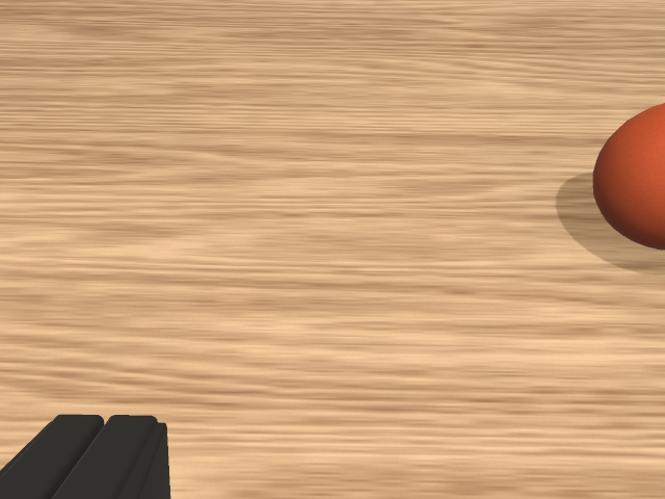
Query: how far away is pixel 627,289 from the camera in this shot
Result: 14.3 centimeters
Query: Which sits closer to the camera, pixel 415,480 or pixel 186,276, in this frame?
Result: Pixel 415,480
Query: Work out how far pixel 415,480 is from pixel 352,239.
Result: 7.0 centimeters
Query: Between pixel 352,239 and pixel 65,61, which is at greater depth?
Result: Pixel 65,61
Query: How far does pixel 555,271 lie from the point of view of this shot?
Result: 14.6 centimeters
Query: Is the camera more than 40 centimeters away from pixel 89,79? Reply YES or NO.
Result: NO
